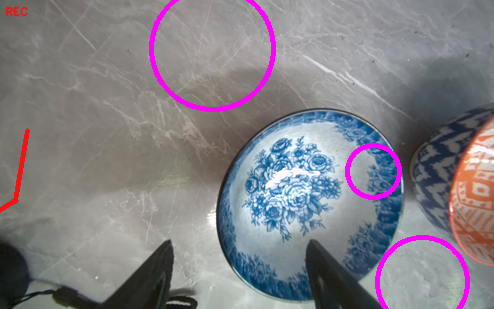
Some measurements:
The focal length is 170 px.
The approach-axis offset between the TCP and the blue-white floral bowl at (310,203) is 5.4cm.
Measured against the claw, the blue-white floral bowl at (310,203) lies right.
